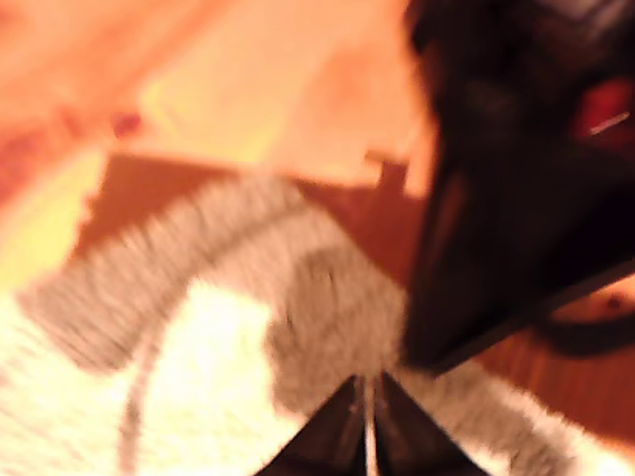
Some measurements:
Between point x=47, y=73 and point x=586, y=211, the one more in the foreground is point x=586, y=211.
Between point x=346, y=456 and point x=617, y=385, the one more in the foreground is point x=346, y=456.
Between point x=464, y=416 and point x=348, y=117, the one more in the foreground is point x=464, y=416.
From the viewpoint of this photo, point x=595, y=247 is 14.1 centimetres away.
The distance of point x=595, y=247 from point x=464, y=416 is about 7.5 centimetres.
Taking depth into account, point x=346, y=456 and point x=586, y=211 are 7.4 centimetres apart.
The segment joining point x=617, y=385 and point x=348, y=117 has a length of 12.1 centimetres.
